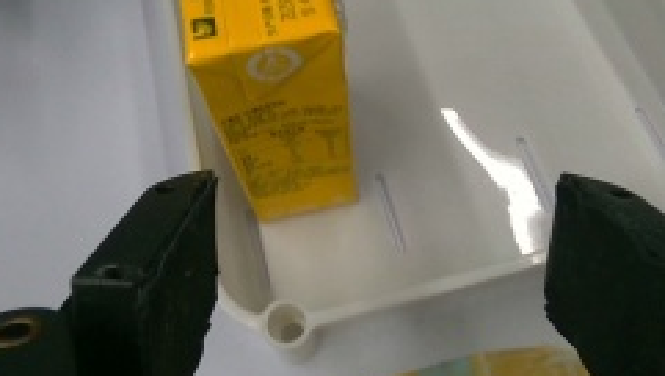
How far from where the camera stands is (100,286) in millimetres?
67

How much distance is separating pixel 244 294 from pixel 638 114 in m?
0.186

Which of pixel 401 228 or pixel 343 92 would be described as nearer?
pixel 343 92

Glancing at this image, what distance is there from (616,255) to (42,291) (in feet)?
0.735

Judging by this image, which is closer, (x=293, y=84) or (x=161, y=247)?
(x=161, y=247)

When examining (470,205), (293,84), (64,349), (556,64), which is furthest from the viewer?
(556,64)

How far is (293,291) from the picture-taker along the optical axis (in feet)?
0.769

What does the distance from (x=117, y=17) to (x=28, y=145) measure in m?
0.078

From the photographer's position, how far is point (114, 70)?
28.5 cm

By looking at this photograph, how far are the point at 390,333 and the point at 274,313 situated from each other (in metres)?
0.053

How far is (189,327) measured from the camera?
83 millimetres

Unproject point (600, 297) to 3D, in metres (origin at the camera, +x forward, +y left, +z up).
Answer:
(0.086, -0.038, -0.015)

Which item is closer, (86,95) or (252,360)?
(252,360)

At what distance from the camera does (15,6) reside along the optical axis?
0.994 feet

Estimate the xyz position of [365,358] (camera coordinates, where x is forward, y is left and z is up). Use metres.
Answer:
(0.224, -0.012, -0.063)

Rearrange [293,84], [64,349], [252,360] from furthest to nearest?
[252,360] → [293,84] → [64,349]

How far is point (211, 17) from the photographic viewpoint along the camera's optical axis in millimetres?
156

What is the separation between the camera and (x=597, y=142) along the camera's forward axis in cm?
25.8

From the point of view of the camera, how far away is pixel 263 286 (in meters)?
0.234

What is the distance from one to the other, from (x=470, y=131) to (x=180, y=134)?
0.423ft

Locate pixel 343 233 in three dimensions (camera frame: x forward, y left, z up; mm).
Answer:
(244, -4, -18)

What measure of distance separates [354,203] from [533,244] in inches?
2.87

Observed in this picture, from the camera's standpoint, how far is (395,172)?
0.838 feet
